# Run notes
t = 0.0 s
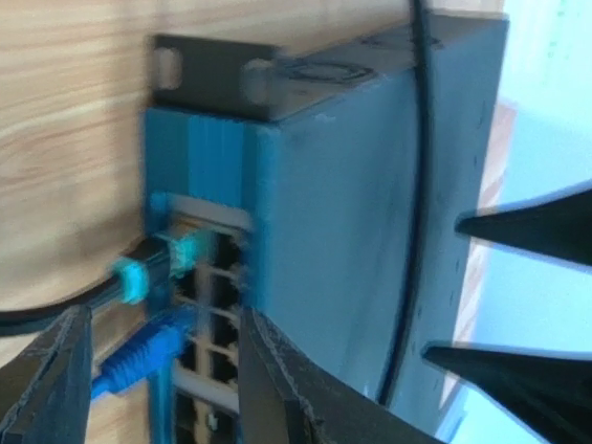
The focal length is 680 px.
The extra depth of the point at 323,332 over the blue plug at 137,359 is 5.3 cm.
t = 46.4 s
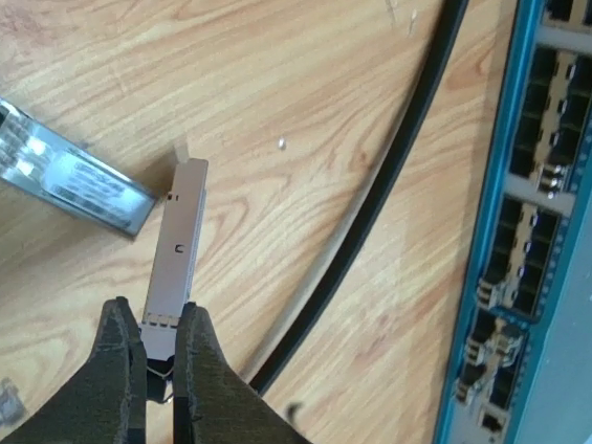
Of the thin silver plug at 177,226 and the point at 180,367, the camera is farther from the thin silver plug at 177,226.
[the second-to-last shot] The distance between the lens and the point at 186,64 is 18.5 cm.
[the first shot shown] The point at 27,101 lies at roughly 15.4 cm from the camera.
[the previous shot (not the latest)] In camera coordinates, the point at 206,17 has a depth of 21.5 cm.
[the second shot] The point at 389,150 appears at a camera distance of 24.7 cm.
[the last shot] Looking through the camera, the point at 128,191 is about 15.6 cm away.
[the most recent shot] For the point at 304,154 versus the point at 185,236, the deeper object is the point at 304,154.
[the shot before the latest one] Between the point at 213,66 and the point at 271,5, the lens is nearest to the point at 213,66.
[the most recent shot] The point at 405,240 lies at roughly 29.1 cm from the camera.
